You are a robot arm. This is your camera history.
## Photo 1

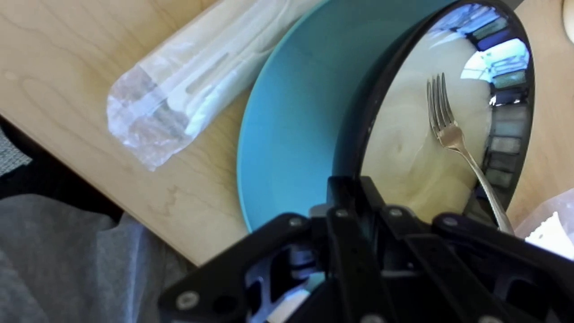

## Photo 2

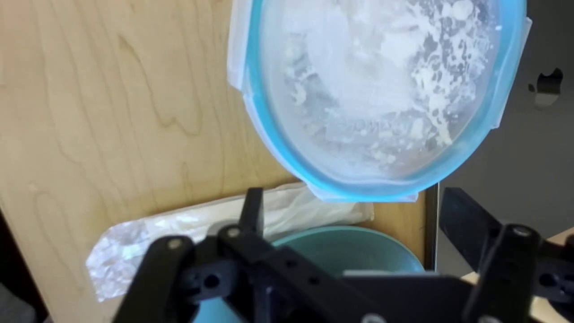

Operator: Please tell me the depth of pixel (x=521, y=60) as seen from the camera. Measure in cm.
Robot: Approx. 28.4 cm.
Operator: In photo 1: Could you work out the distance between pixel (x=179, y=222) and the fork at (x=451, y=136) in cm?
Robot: Approx. 22.8 cm.
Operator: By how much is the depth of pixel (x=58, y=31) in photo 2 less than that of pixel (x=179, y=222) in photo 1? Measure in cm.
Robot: 5.3 cm.
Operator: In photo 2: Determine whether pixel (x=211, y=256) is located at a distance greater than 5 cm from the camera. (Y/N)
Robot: Y.
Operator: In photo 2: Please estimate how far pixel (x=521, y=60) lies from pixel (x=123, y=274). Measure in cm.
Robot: Approx. 35.6 cm.
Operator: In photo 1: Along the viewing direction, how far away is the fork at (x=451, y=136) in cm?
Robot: Approx. 27.9 cm.
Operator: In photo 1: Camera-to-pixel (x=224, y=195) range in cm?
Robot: Approx. 23.2 cm.
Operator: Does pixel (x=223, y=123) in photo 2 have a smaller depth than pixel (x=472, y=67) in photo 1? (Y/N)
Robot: Y.
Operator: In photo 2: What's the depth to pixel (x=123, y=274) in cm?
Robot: Approx. 21.9 cm.
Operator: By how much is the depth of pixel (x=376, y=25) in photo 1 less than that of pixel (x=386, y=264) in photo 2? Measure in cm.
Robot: 6.4 cm.
